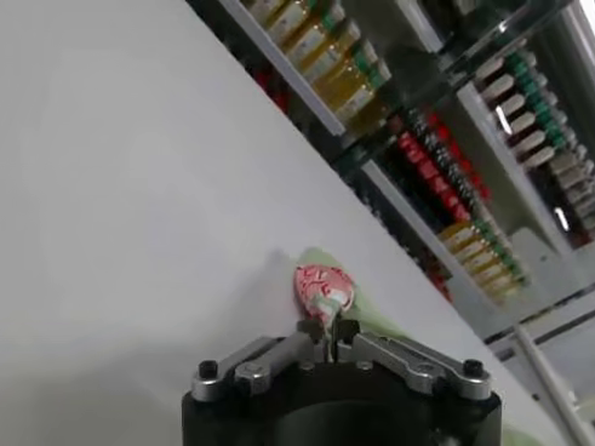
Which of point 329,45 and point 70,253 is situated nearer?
point 70,253

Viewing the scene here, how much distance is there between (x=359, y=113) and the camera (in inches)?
47.65

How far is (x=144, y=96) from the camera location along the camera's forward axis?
0.27m

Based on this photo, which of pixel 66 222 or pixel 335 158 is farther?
pixel 335 158

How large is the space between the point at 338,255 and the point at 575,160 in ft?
4.31

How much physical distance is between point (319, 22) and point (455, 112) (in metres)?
0.67

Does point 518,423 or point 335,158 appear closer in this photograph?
point 518,423

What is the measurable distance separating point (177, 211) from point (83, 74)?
0.10m

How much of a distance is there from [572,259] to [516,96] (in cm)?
72.5

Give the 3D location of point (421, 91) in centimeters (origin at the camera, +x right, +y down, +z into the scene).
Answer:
(33.6, -35.6, 107.3)

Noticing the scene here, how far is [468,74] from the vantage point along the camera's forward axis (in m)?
1.06

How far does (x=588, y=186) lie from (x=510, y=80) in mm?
510

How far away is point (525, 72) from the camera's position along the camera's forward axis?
118.5 cm

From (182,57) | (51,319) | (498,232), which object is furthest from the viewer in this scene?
(498,232)

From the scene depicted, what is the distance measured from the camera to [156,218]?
0.22 meters

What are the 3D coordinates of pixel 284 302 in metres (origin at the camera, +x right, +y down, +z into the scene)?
(-0.009, 0.053, 0.267)

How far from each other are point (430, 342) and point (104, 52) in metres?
0.42

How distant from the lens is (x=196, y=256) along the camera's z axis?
225 millimetres

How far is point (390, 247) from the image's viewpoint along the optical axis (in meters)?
0.54

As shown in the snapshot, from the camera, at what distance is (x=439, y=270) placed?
5.757 feet

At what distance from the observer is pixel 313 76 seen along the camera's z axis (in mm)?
1159

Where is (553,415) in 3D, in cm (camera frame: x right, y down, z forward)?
(77.5, 58.2, 116.9)

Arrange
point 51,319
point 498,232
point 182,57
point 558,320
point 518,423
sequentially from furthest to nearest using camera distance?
point 558,320, point 498,232, point 518,423, point 182,57, point 51,319
